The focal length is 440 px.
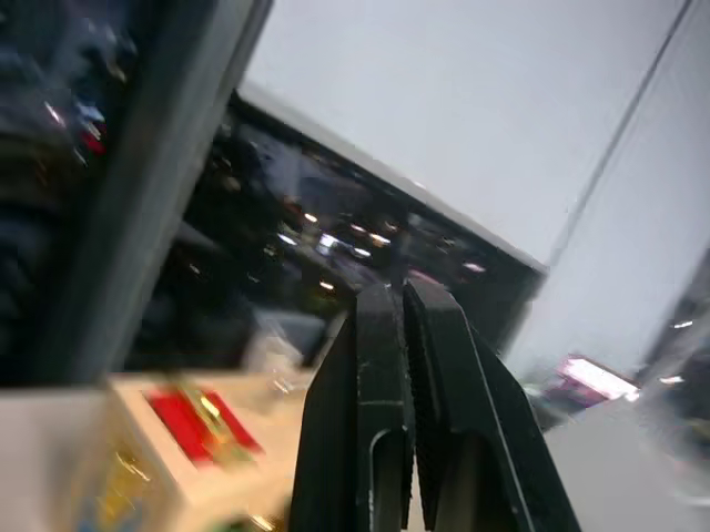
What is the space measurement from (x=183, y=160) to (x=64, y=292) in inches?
13.43

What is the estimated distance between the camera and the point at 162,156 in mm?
712

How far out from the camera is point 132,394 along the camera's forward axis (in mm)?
310

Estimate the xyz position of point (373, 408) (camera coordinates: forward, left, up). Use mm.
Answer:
(61, -2, -20)

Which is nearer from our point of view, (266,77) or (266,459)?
(266,459)

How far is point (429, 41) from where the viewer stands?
0.857m

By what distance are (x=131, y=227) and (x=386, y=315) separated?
774 millimetres

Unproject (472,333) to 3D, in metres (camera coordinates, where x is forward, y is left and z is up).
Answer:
(0.074, -0.020, -0.011)

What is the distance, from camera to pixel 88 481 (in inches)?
12.24

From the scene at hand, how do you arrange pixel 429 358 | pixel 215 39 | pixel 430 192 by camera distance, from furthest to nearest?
pixel 430 192 → pixel 215 39 → pixel 429 358

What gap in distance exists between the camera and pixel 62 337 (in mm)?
791

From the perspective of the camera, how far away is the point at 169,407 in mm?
308

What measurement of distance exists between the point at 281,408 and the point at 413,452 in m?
0.345

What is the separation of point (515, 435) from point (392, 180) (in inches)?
35.81

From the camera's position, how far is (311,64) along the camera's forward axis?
29.16 inches

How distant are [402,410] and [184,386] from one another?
31.6 centimetres

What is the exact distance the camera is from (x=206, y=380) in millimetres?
376

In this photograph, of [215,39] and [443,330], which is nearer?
[443,330]

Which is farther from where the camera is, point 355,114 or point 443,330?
point 355,114

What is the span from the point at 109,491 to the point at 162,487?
0.069 metres

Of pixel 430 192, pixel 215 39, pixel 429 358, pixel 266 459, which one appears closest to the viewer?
pixel 429 358

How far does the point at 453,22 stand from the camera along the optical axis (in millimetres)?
871

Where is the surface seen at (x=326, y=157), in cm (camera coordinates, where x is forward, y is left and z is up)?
(90.2, 5.9, 22.3)
